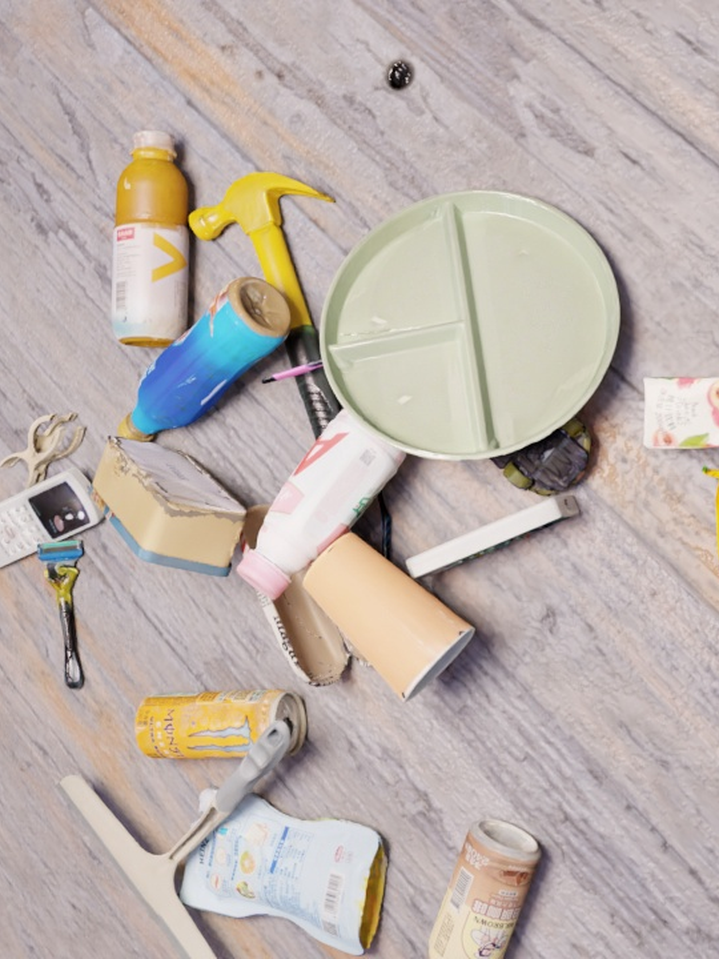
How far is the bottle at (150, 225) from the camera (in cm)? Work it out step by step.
Opposite edges: (154, 130), (148, 347)
Physical size ≈ 19.5 cm
Apparent size = √((154 − 148)² + (347 − 130)²) = 217 px
Focal length ≈ 1220 px
Distance from the camera = focal length × physical size ÷ apparent size = 1220 × 19.5 ÷ 217 = 109.6 cm
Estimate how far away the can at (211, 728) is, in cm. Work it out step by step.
Opposite edges: (135, 727), (307, 722)
Physical size ≈ 15.0 cm
Apparent size = √((307 − 135)² + (727 − 722)²) = 172 px
Distance from the camera = focal length × physical size ÷ apparent size = 1220 × 15.0 ÷ 172 = 106.4 cm
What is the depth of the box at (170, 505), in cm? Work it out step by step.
Opposite edges: (92, 481), (243, 529)
Physical size ≈ 13.4 cm
Apparent size = √((243 − 92)² + (529 − 481)²) = 158 px
Distance from the camera = focal length × physical size ÷ apparent size = 1220 × 13.4 ÷ 158 = 103.5 cm
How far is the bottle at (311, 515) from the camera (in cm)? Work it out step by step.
Opposite edges: (376, 432), (252, 586)
Physical size ≈ 15.7 cm
Apparent size = √((376 − 252)² + (586 − 432)²) = 198 px
Distance from the camera = focal length × physical size ÷ apparent size = 1220 × 15.7 ÷ 198 = 96.7 cm
